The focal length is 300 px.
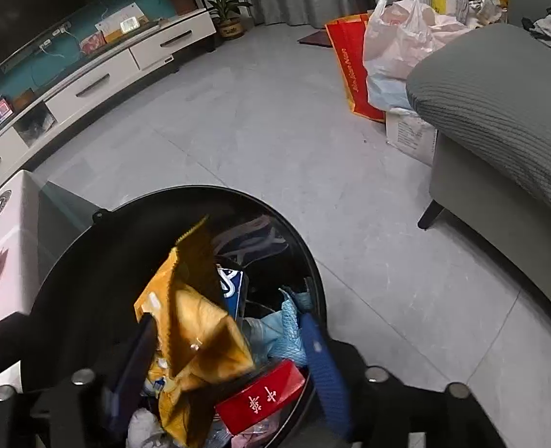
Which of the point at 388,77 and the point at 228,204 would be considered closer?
the point at 228,204

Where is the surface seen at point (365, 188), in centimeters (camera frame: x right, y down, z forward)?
(24.4, -9.7, 77.9)

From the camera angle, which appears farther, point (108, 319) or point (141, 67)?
point (141, 67)

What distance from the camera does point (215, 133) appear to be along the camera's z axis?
1.101 meters

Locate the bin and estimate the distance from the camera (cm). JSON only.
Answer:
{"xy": [67, 275], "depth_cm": 20.8}

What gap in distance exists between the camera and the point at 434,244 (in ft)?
2.081

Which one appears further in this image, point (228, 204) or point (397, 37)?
point (397, 37)

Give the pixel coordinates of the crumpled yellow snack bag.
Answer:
[188,328]

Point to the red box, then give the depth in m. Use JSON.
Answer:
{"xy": [260, 397], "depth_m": 0.153}

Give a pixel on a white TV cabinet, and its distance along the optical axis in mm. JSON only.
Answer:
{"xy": [120, 72], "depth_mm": 1492}

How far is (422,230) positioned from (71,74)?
1871 mm

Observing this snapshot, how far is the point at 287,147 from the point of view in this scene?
0.951 meters

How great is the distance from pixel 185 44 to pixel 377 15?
1.571 meters

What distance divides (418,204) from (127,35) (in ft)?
6.216

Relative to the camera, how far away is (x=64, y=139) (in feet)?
4.859

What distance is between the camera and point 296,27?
1.933m

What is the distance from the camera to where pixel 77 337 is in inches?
8.08

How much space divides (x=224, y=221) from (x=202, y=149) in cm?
88.3

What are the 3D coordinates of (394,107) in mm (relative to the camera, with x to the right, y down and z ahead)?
(333, -317, 728)

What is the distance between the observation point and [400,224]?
68.6 cm

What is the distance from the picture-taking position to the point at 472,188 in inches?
18.19
